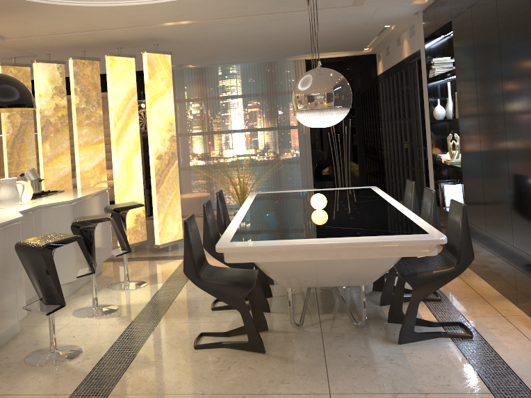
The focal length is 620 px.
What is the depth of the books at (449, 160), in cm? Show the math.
Edges: (436, 158), (460, 158)
Physical size ≈ 26.2 cm
Apparent size = 460 − 436 = 24 px
Depth = focal length × physical size / apparent size = 620 × 26.2 / 24 = 676.8 cm
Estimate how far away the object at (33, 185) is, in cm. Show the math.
Edges: (17, 180), (43, 180)
Physical size ≈ 27.9 cm
Apparent size = 43 − 17 = 26 px
Depth = focal length × physical size / apparent size = 620 × 27.9 / 26 = 665.3 cm
